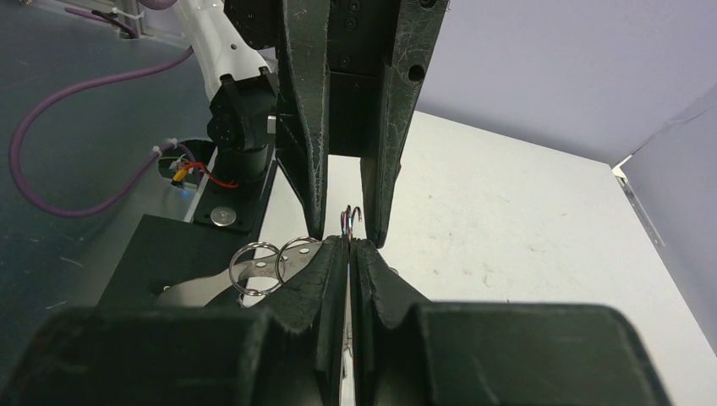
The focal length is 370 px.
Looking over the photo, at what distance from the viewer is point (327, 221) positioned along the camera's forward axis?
511 mm

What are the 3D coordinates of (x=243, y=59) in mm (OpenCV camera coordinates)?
(-122, -156, 399)

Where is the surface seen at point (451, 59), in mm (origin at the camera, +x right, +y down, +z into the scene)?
(176, -261, 668)

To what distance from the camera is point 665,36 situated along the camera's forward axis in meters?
0.613

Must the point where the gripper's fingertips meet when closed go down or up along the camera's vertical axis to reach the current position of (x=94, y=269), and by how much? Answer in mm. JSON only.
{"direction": "down", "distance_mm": 51}

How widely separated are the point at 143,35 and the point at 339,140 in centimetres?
61.2

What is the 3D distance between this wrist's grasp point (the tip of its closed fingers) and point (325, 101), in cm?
6.5

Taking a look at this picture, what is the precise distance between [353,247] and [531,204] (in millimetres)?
609

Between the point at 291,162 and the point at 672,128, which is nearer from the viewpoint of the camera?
the point at 291,162

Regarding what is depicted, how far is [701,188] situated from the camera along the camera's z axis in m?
0.668

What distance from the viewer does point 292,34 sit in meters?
0.158

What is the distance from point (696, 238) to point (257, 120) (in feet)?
2.596

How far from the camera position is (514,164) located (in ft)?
2.354

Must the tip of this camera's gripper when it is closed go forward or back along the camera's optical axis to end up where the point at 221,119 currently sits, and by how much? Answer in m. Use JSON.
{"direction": "forward", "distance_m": 0.249}

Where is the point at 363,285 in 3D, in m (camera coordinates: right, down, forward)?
(0.002, 0.022, 0.096)

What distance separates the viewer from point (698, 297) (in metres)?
0.630

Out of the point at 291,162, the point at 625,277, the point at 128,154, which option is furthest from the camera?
the point at 625,277

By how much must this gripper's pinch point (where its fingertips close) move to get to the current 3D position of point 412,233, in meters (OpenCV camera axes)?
(0.085, 0.026, 0.383)

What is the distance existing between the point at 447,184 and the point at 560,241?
21.1 cm

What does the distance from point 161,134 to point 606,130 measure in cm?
84.7

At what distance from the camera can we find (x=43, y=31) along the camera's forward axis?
1.878 feet

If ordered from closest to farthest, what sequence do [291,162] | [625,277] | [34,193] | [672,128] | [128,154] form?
[291,162], [34,193], [128,154], [625,277], [672,128]

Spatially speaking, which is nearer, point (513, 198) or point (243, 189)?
point (243, 189)

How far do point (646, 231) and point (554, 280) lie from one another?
1.055ft

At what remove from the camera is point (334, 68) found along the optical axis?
0.610ft

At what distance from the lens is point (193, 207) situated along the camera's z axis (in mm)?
454

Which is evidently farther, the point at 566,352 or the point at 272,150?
the point at 272,150
